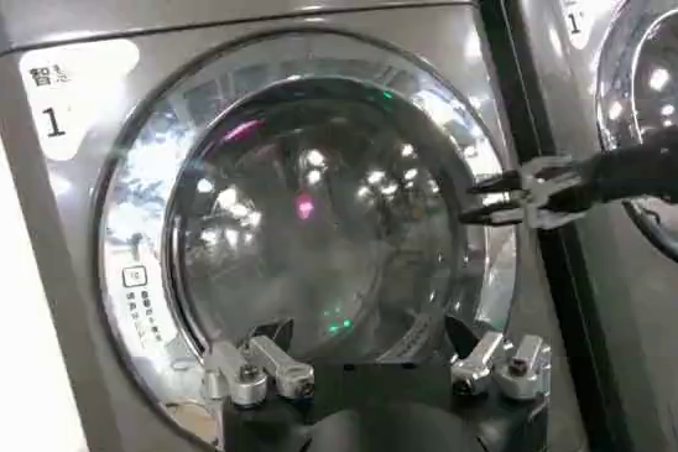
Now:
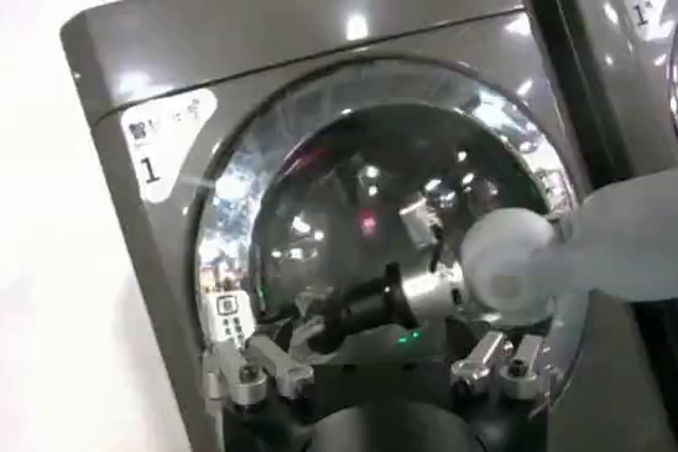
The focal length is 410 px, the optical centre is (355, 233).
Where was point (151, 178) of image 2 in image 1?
[54, 132]
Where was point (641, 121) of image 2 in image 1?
[571, 127]
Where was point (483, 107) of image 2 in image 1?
[424, 94]
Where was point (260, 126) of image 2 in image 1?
[187, 87]
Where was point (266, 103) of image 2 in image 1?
[197, 62]
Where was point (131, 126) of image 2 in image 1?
[33, 71]
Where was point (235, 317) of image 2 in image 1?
[143, 290]
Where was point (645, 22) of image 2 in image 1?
[578, 31]
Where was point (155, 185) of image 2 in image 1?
[58, 139]
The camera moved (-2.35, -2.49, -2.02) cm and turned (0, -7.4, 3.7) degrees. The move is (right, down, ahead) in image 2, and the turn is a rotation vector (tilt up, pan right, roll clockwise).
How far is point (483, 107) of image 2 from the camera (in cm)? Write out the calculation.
Match in image 1: (424, 94)
Lens distortion: small
With the camera's turn undone = (424, 94) rotated by (0, 7.4, -3.7) degrees = (470, 84)
Disparity in y = 84 - 107 = -23 px
Pixels from centre = 84 - 233 = -149 px
Depth = (focal length × move down - pixels from centre × move ahead) / disparity = (410 × (-2.49) - (-149) × (-2.02)) / (-23) = (-1020.9 - 300.98) / (-23) = -1321.88 / (-23) = 57.5 cm
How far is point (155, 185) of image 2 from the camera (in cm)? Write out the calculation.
Match in image 1: (58, 139)
Lens distortion: small
With the camera's turn undone = (58, 139) rotated by (0, 7.4, -3.7) degrees = (127, 163)
Disparity in x = 127 - 155 = -28 px
Pixels from centre = 127 - 355 = -228 px
Depth = (focal length × move right - pixels from centre × move ahead) / disparity = (410 × (-2.35) - (-228) × (-2.02)) / (-28) = (-963.5 - 460.56) / (-28) = -1424.06 / (-28) = 50.9 cm
